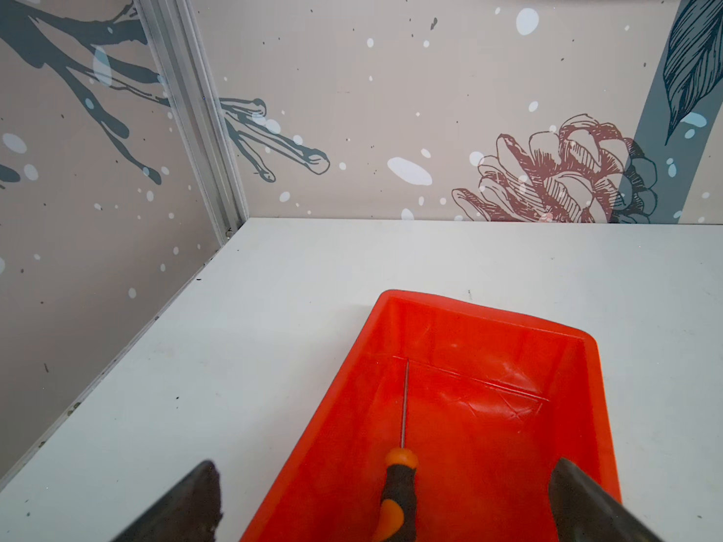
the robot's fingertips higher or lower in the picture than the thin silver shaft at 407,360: lower
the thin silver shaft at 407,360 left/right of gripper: right
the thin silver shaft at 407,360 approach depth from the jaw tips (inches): 5.4
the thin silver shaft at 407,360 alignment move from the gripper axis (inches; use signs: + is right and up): [0.9, -2.8]
